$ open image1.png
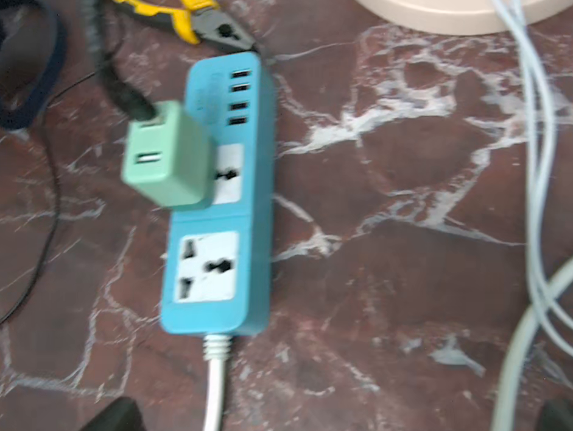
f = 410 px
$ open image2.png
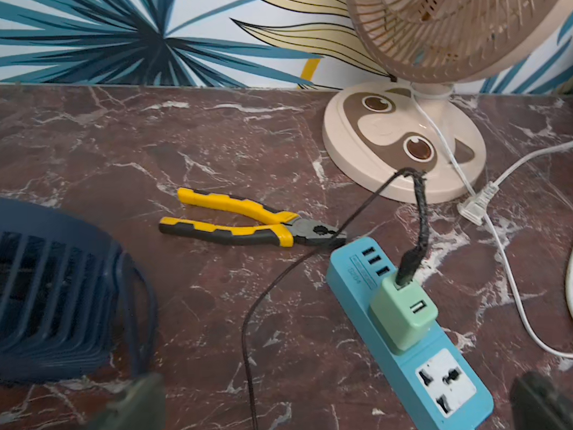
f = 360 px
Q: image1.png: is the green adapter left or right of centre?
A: left
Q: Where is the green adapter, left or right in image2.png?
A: right
